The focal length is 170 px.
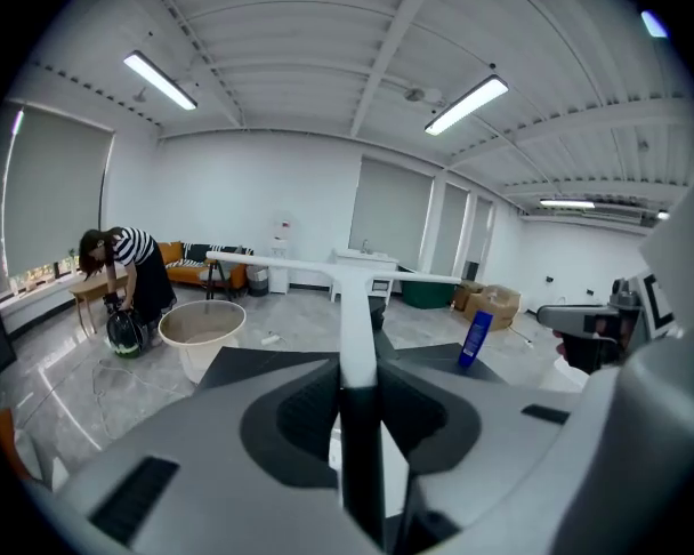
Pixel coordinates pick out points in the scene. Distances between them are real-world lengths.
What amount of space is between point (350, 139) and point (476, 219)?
3.084 metres

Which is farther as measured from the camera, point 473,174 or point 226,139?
point 473,174

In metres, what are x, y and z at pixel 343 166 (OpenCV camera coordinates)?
(-0.079, -1.833, 2.550)

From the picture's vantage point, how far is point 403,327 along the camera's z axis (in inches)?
83.29

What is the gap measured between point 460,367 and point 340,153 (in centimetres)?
312.8

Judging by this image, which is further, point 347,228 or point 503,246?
point 503,246

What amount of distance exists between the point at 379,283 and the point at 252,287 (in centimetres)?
191.3

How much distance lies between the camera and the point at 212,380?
0.930 ft

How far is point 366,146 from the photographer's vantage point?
250.3cm

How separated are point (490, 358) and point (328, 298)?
2389 mm

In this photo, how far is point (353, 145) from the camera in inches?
97.14

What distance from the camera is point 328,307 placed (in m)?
2.422

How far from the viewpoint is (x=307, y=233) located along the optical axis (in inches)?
108.31

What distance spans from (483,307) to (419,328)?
1179 millimetres

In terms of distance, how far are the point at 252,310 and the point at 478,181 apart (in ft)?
14.760

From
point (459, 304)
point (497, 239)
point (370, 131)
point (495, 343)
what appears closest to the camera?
point (495, 343)

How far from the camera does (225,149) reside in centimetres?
211.4

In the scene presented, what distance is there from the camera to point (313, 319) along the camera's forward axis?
2.059 metres

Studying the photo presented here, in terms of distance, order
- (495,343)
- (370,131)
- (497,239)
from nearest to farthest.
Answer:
(495,343)
(370,131)
(497,239)

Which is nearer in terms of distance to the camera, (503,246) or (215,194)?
(215,194)

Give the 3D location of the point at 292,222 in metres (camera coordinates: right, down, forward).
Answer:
(-0.879, -0.895, 2.661)

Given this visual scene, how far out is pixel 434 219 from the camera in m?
3.007

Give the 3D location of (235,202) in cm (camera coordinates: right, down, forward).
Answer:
(-180.2, -120.4, 240.3)
